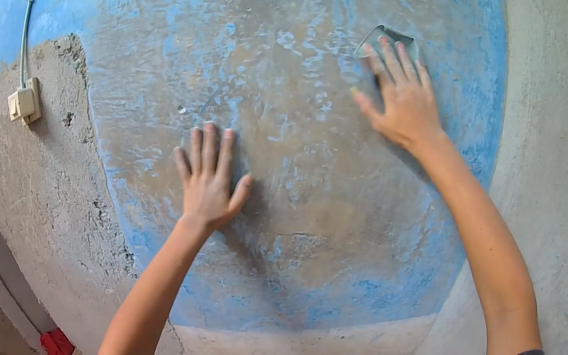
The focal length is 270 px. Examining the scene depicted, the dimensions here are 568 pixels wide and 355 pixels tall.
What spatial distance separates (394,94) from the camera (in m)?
0.34

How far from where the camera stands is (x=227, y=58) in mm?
369

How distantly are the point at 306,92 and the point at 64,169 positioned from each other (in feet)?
1.73

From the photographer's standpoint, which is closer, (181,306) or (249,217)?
(249,217)

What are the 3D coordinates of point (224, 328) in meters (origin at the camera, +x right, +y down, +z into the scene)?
(-0.160, 0.397, 0.608)

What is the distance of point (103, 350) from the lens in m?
0.20

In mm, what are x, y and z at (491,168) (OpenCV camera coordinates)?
(429, -32, 424)

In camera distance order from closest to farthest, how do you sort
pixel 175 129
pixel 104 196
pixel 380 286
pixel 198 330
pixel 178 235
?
pixel 178 235, pixel 175 129, pixel 104 196, pixel 380 286, pixel 198 330

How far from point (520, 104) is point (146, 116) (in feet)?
2.24

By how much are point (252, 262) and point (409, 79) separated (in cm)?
44.3

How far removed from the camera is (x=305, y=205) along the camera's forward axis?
46.3 centimetres

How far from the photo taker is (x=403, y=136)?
34.5cm

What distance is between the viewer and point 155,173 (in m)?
0.44

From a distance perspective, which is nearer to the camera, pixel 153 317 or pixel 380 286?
pixel 153 317

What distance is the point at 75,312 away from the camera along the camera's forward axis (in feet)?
2.09

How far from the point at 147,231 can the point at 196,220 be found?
178mm

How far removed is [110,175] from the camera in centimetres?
44.2

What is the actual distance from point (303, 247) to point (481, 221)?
0.33 meters

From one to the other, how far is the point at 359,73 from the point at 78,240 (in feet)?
2.35

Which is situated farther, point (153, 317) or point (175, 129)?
point (175, 129)

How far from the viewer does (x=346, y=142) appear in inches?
16.51

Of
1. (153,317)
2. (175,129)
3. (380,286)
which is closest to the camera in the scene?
(153,317)

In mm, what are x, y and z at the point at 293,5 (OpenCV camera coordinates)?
(14, -259, 336)
